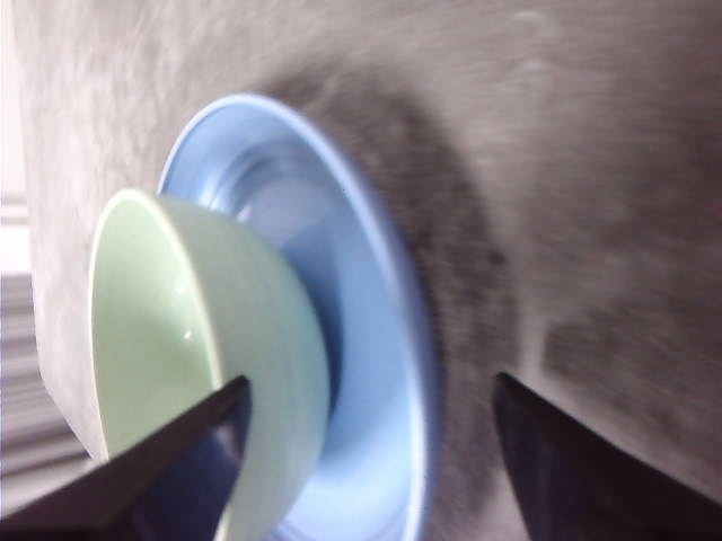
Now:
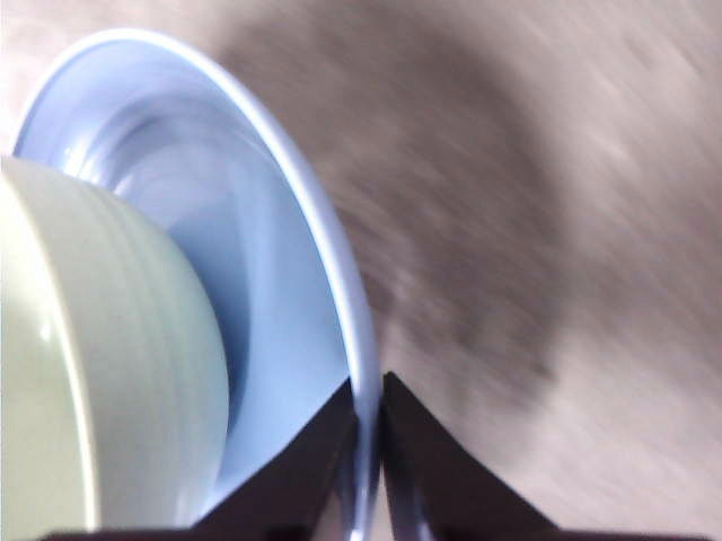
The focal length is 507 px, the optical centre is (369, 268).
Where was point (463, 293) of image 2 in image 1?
[423, 197]
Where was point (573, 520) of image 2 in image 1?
hidden
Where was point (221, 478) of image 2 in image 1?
hidden
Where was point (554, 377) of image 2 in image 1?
[504, 261]
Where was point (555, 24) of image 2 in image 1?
out of view
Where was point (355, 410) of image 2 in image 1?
on the gripper
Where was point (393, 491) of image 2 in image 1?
on the gripper
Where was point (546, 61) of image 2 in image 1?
out of view
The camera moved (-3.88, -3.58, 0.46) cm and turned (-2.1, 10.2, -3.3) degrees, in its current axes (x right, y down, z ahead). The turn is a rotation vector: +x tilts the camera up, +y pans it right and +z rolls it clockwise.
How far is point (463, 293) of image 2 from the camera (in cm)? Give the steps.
In image 1: (423, 197)
Lens distortion: small
Corrected for the turn = (423, 197) rotated by (2.1, -10.2, 3.3) degrees = (337, 179)
Shift in x = 337 - 463 = -126 px
Pixels from centre = 337 - 369 = -32 px
Depth = (focal length * move right - pixels from centre * move ahead) / shift = (507 * (-3.88) - (-32) * 0.46) / (-126) = (-1967.16 - (-14.72)) / (-126) = -1952.44 / (-126) = 15.5 cm
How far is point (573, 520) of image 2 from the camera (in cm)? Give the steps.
In image 1: hidden, so can't triangulate
Depth ≈ 14.0 cm
